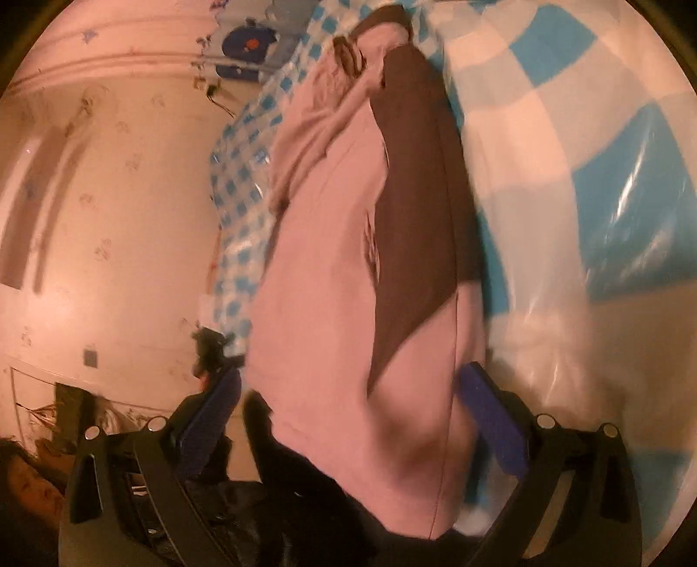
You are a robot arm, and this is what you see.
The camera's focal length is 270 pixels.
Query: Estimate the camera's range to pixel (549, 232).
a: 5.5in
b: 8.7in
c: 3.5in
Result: c
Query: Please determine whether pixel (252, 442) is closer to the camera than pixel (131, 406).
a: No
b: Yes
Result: b
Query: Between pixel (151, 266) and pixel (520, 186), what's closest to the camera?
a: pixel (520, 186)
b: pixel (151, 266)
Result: a
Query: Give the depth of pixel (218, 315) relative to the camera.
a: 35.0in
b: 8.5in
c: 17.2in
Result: a
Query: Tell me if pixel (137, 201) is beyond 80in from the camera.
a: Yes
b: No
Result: b
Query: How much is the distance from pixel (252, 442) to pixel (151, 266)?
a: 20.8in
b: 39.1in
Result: b
